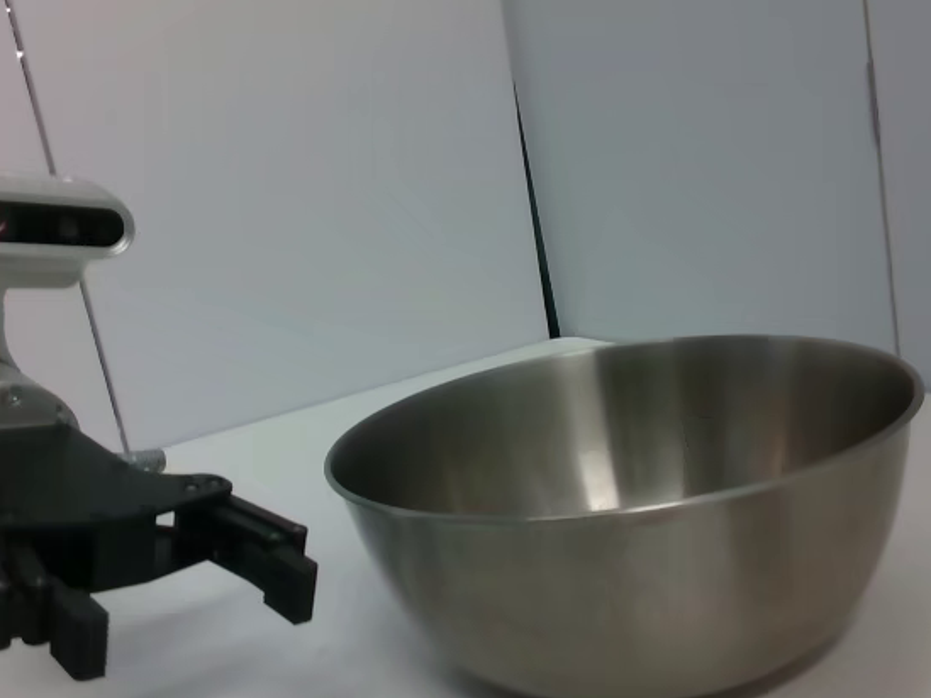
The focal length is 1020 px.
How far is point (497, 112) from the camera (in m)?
0.94
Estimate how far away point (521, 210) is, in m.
0.97
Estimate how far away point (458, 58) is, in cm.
91.3
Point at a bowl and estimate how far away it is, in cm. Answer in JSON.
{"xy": [629, 524], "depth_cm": 29.8}
